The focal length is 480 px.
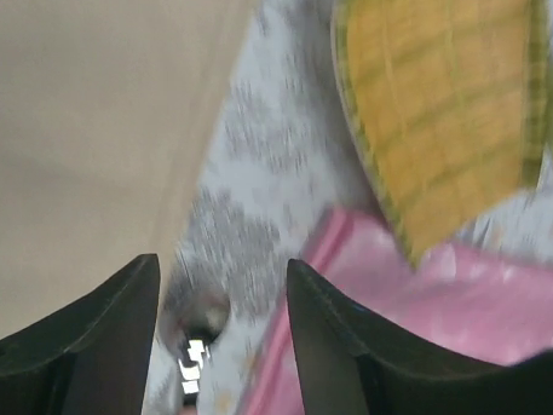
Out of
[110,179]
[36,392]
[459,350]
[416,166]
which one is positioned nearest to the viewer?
[36,392]

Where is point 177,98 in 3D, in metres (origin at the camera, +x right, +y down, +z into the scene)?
(-0.054, -0.059, 0.255)

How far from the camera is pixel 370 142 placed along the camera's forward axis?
0.284 metres

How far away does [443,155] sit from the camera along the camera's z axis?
335 mm

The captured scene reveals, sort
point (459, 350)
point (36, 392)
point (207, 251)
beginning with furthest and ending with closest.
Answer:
point (459, 350), point (207, 251), point (36, 392)

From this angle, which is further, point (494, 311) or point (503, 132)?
point (494, 311)

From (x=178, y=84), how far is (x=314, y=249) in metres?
0.140

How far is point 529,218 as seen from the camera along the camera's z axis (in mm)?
429

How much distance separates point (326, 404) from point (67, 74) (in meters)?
0.202

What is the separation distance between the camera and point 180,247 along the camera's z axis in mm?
281

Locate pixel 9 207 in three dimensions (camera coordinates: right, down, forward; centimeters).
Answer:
(-13.6, 0.0, 22.9)

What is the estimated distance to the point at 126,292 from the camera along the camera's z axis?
0.347ft

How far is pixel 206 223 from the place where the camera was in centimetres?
28.4

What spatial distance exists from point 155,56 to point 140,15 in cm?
2.1

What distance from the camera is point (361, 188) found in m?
0.331

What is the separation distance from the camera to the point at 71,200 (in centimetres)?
24.3

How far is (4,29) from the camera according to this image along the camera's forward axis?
207 mm

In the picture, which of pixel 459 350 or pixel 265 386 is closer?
pixel 265 386

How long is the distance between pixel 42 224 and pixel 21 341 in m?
0.182

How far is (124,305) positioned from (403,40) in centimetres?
26.4

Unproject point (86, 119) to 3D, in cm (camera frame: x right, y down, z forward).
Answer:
(-9.8, -4.6, 23.5)

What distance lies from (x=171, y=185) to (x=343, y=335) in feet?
0.646

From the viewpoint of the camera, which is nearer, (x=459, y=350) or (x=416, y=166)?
(x=416, y=166)
